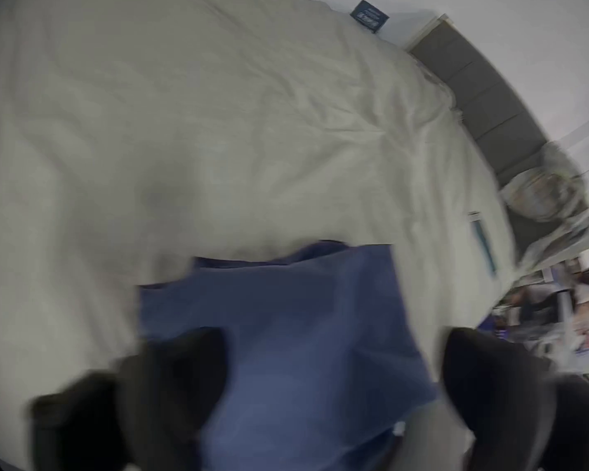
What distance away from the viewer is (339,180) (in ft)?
0.936

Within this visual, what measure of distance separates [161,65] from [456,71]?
3.433ft

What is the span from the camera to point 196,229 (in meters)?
0.190

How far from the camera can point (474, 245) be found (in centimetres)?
41.4

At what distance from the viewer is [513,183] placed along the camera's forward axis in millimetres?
515

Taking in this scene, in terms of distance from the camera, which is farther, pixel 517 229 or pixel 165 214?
pixel 517 229

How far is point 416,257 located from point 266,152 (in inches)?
9.75

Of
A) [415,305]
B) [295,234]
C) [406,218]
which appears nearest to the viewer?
[295,234]

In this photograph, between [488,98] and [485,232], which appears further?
[488,98]

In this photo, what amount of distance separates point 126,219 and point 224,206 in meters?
0.088

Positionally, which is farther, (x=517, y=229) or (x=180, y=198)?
(x=517, y=229)

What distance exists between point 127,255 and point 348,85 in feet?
1.450

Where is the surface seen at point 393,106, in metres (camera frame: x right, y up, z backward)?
(0.214, 0.290, -0.439)

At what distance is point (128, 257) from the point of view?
0.157m

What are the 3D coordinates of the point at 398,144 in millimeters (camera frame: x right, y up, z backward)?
(188, 169, -382)

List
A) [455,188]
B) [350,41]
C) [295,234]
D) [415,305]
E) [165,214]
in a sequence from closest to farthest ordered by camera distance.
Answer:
[165,214]
[295,234]
[415,305]
[455,188]
[350,41]

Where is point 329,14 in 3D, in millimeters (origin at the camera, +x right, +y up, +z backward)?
(86, 773, -572)

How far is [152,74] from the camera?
0.201 m

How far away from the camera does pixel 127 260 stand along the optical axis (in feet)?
0.512

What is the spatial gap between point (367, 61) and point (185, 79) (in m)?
0.503

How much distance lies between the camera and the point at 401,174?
352mm

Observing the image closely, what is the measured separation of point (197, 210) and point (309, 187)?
0.125 metres

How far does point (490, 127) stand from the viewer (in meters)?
0.576
